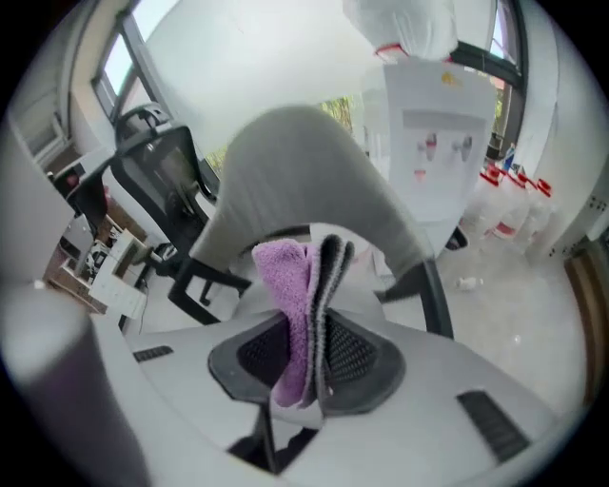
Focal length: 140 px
Question: Is point column 197, row 178 in front of point column 284, row 294, as seen from the camera?
A. Yes
B. No
Answer: B.

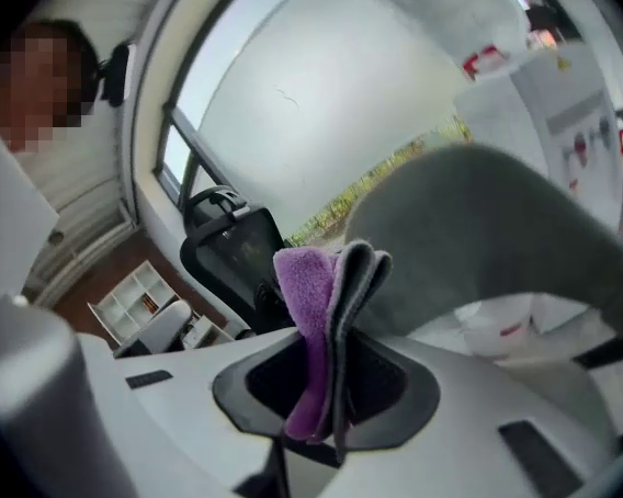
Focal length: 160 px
Question: Is point column 306, row 126 in front of point column 298, row 181, as seen from the camera?
A. Yes
B. No
Answer: A.

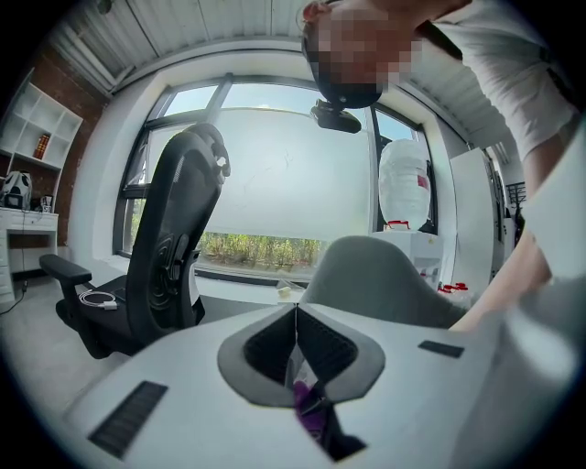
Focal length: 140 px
Question: Is point column 331, row 259 in front of point column 296, row 225, as seen from the camera?
A. No
B. Yes
Answer: B.

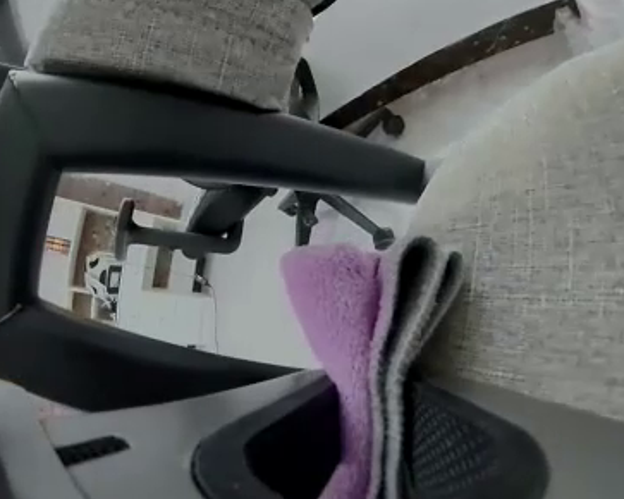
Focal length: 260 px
Question: Is point column 210, row 320 in front of point column 375, row 69, as seen from the camera?
A. Yes
B. No
Answer: B.

